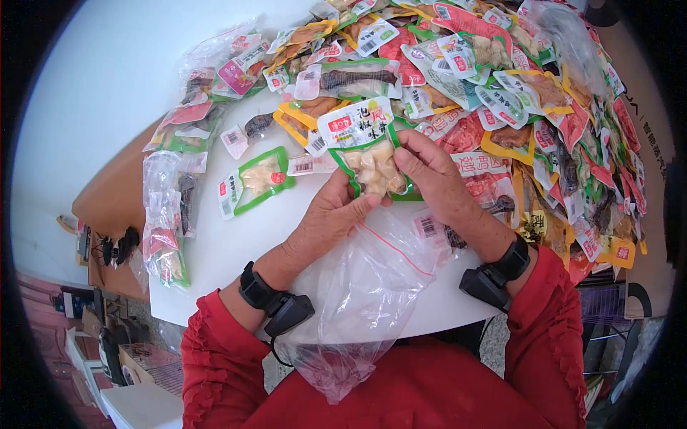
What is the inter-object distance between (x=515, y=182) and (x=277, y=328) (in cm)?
38.4

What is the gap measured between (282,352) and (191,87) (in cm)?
54.0

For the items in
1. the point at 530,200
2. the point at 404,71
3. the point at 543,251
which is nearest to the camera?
the point at 543,251

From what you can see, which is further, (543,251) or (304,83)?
(304,83)

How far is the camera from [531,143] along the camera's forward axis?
0.22m

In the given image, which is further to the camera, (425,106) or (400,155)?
(425,106)

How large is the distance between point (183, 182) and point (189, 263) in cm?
14.9

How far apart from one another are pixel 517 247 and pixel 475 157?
0.441 ft

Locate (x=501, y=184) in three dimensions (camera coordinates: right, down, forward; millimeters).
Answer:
(222, -43, 257)

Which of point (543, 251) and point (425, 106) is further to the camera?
point (425, 106)

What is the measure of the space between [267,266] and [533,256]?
315mm

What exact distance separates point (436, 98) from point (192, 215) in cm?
44.3

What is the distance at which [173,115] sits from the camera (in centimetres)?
33.4

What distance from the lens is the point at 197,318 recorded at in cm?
20.9

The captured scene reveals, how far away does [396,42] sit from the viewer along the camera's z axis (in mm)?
296

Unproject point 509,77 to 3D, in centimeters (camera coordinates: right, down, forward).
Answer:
(22.5, -18.9, 19.6)

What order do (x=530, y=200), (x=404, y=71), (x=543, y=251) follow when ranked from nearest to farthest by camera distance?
1. (x=543, y=251)
2. (x=530, y=200)
3. (x=404, y=71)

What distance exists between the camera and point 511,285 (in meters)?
0.21

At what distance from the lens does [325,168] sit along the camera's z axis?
30.0cm

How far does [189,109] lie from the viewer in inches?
13.17

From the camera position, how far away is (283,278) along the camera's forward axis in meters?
0.24

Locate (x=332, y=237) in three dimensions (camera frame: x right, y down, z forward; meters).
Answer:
(-0.015, 0.024, 0.228)

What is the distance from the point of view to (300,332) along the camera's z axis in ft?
0.83
